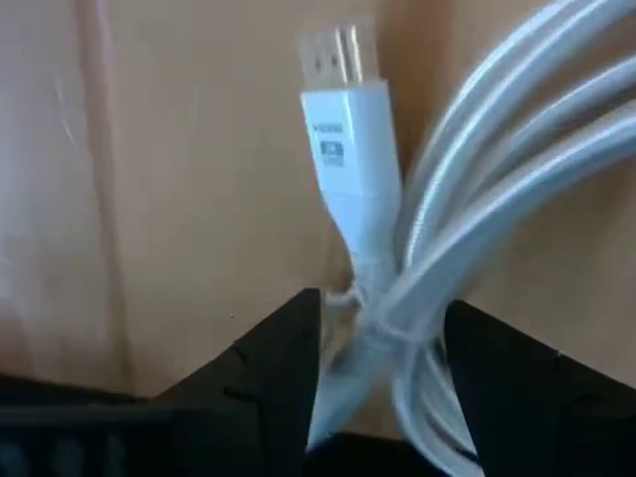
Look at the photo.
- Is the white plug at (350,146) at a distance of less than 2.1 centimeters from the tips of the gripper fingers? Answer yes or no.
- no
